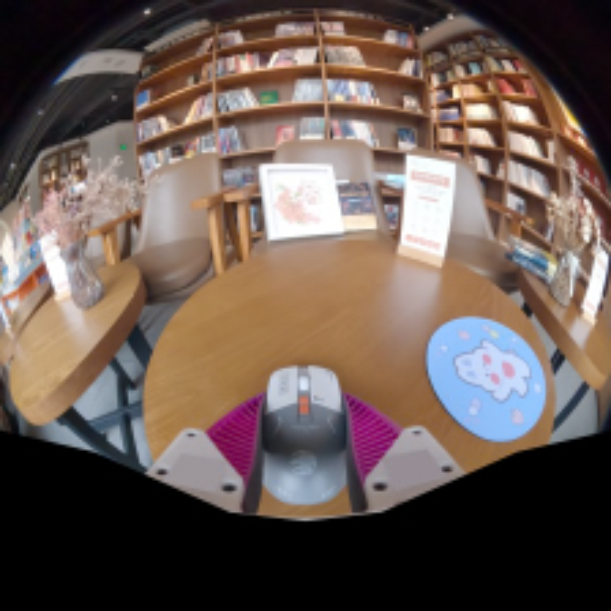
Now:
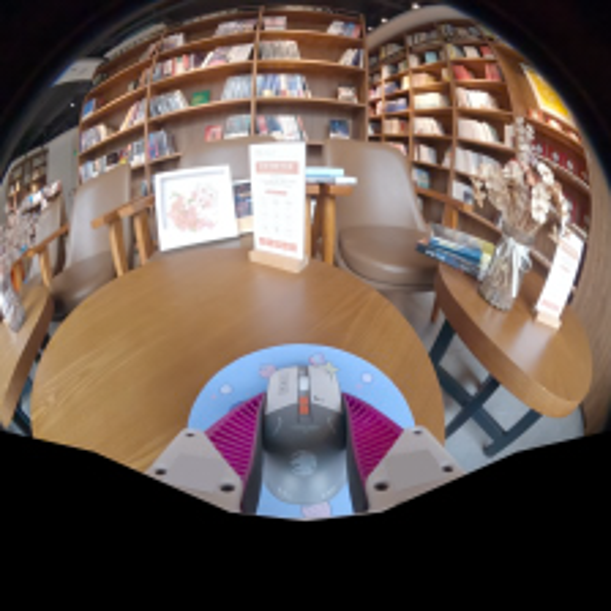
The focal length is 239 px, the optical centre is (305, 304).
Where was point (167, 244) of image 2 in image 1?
[276, 234]
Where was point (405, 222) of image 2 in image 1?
[478, 231]
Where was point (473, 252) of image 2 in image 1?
[541, 260]
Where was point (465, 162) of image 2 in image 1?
[517, 174]
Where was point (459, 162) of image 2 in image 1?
[512, 174]
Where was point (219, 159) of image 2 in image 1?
[320, 158]
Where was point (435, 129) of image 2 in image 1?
[487, 140]
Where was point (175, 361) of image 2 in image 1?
[388, 328]
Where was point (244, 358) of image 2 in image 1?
[443, 325]
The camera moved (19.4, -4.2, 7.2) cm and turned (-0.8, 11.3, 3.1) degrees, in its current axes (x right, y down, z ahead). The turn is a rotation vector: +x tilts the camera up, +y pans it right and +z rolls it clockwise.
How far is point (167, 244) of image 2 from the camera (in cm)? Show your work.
Match in image 1: (276, 234)
Lens distortion: too large to triangulate
Depth by eye ≈ 69.5 cm
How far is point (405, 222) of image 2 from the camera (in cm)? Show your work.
Match in image 1: (478, 231)
Lens distortion: too large to triangulate
Depth by eye ≈ 102.4 cm
